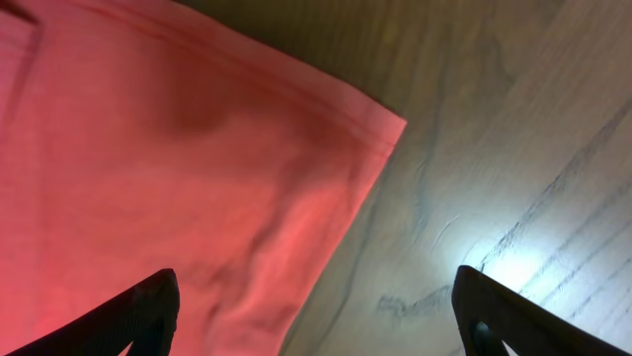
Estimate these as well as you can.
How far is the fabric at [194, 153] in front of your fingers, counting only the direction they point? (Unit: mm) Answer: 89
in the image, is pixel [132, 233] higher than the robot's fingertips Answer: yes
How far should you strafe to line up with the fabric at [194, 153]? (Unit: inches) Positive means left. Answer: +2.5
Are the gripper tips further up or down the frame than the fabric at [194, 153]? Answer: down
